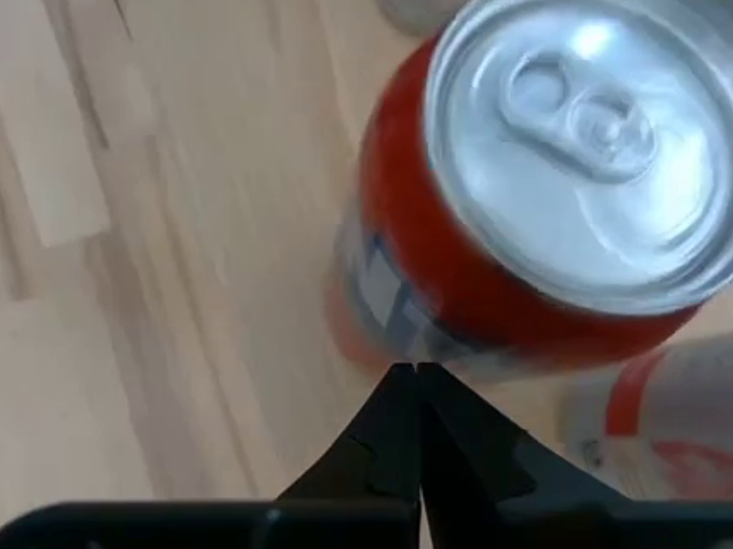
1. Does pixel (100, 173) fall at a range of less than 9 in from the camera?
Nope
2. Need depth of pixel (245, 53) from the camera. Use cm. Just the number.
21.3
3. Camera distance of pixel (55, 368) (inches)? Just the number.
12.2
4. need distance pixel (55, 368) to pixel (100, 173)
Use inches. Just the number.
4.7
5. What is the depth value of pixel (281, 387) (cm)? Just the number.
18.4
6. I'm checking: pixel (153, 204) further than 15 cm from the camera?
Yep
